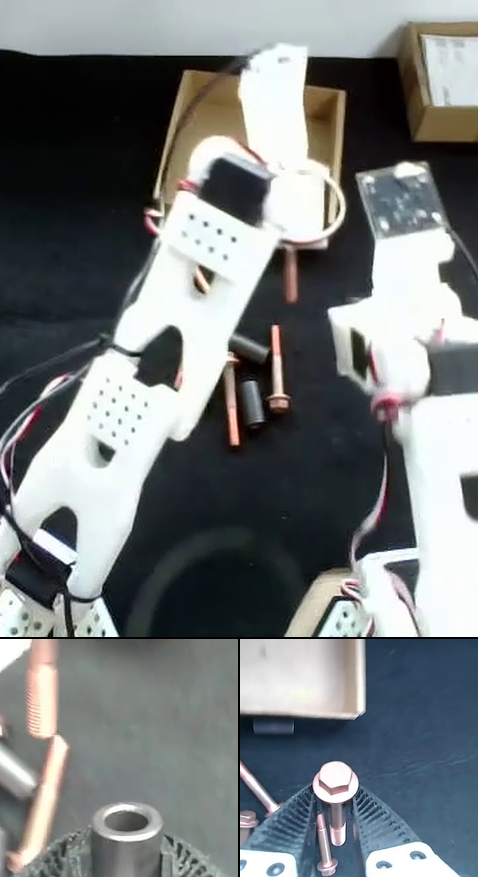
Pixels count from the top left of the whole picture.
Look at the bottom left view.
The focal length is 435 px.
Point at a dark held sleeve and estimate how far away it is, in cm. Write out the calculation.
Location: (125, 873)
Edges: (92, 874), (160, 874)
Size in pixels = 160 - 92 = 68 px
Physical size ≈ 1.9 cm
Depth = focal length × physical size / size in pixels = 435 × 1.9 / 68 = 12.2 cm
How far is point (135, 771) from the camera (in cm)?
24.9
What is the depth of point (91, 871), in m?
0.123
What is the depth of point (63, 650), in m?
0.258
